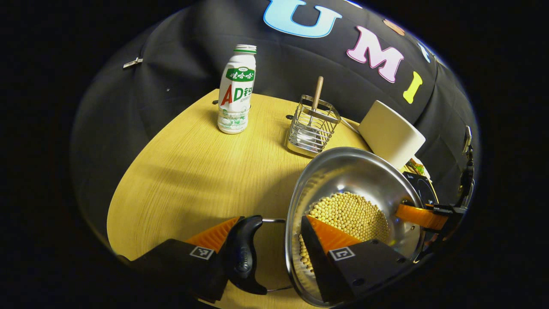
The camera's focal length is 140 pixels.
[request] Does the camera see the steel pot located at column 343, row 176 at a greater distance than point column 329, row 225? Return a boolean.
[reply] true
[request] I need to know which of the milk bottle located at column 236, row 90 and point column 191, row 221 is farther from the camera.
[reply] the milk bottle located at column 236, row 90
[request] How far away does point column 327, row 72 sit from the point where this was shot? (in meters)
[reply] 0.475 meters
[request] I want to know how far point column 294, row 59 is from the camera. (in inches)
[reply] 16.8 inches
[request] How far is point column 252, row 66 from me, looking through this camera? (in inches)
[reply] 6.9 inches
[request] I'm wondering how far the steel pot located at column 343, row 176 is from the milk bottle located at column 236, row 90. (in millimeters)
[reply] 237 millimeters
